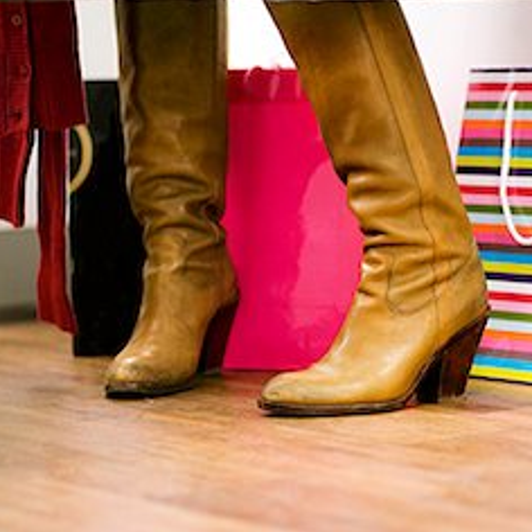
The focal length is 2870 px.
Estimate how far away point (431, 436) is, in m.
2.573
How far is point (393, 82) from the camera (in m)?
2.674
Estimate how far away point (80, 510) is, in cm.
233.9
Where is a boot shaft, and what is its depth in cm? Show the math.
Location: (379, 125)
Edges: (325, 3), (442, 267)
Apparent span = √((442 - 325)² + (267 - 3)²) = 289 px
True span ≈ 27.0 cm
Depth = focal length × true span / apparent span = 2870 × 27.0 / 289 = 268.1 cm
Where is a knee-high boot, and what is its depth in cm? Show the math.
Location: (391, 213)
Edges: (364, 5), (404, 402)
Apparent span = √((404 - 364)² + (402 - 5)²) = 399 px
True span ≈ 37.4 cm
Depth = focal length × true span / apparent span = 2870 × 37.4 / 399 = 269.0 cm
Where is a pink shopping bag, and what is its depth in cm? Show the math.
Location: (285, 226)
Edges: (273, 71), (294, 366)
Apparent span = √((294 - 273)² + (366 - 71)²) = 296 px
True span ≈ 31.1 cm
Depth = focal length × true span / apparent span = 2870 × 31.1 / 296 = 301.5 cm
